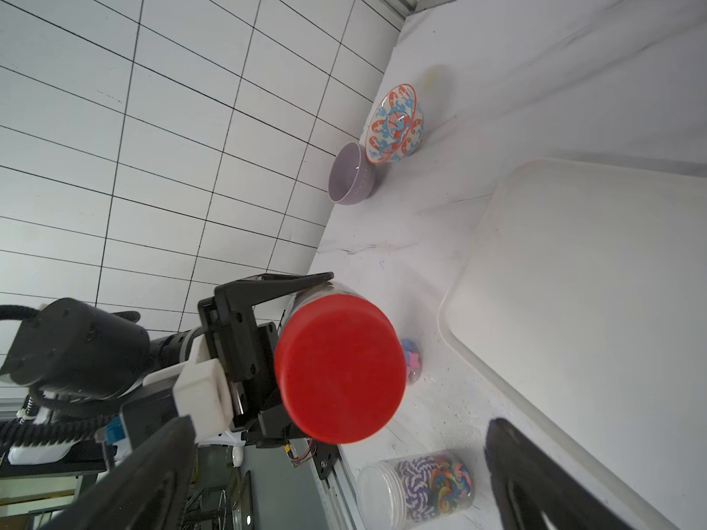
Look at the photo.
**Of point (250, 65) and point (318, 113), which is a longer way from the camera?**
point (318, 113)

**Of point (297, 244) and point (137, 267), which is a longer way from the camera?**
point (297, 244)

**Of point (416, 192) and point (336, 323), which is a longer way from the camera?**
point (416, 192)

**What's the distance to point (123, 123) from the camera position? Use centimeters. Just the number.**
50.9

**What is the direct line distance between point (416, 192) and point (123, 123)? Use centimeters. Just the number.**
53.0

